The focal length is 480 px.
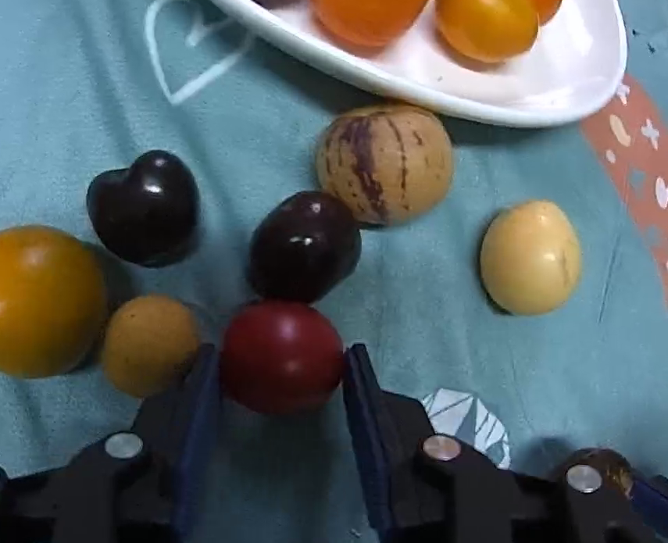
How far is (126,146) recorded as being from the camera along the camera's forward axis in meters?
0.132

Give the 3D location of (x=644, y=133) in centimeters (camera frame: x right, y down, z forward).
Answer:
(18.1, -7.3, 22.6)

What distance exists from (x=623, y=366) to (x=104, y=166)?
0.222 m

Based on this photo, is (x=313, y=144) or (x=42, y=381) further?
(x=313, y=144)

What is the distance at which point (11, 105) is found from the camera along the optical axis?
121mm

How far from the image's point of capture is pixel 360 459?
0.310ft

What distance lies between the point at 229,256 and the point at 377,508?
0.085m

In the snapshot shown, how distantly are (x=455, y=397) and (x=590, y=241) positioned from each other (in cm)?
9.7

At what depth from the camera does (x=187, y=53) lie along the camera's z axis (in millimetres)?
145

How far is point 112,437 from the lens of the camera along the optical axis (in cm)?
7.7

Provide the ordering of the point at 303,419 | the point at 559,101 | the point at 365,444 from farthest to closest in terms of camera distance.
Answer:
the point at 559,101 > the point at 303,419 > the point at 365,444

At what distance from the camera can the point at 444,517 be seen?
0.230 ft

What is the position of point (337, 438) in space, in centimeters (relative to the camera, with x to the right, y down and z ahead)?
(0.2, 5.0, 13.8)

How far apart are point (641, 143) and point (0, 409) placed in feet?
1.016

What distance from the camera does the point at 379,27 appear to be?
141 millimetres

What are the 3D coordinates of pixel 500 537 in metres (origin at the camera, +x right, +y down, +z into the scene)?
(0.025, 0.039, 0.060)

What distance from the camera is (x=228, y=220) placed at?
5.49 inches

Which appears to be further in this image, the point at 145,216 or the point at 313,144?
the point at 313,144

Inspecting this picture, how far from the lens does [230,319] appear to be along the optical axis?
0.134 meters

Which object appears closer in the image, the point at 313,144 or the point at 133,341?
the point at 133,341

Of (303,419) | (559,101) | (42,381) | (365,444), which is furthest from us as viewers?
(559,101)

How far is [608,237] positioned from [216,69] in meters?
0.181

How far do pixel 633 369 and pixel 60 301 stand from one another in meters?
0.226
